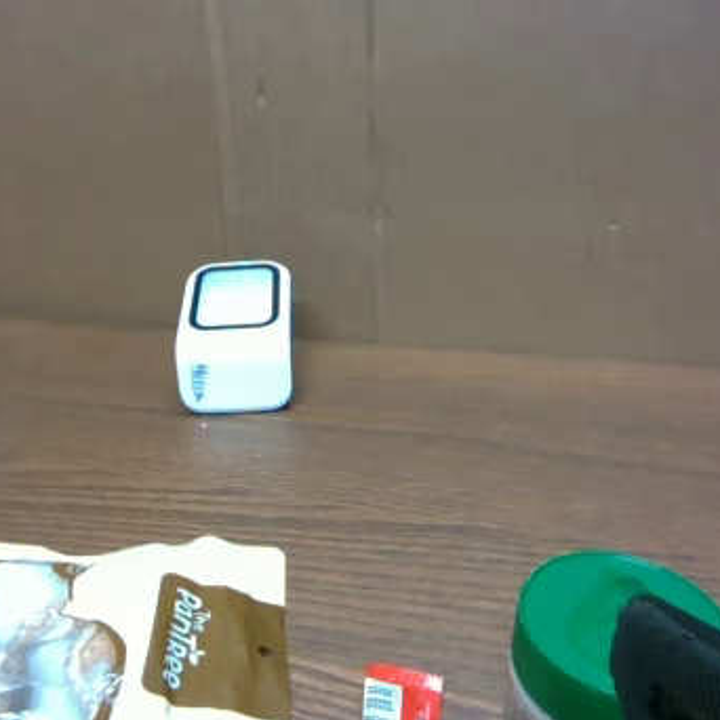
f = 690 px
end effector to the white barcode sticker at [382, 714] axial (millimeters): 125
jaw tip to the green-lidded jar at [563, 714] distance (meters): 0.143
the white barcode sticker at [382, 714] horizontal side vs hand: right
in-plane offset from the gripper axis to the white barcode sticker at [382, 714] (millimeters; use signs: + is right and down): (38, 172)
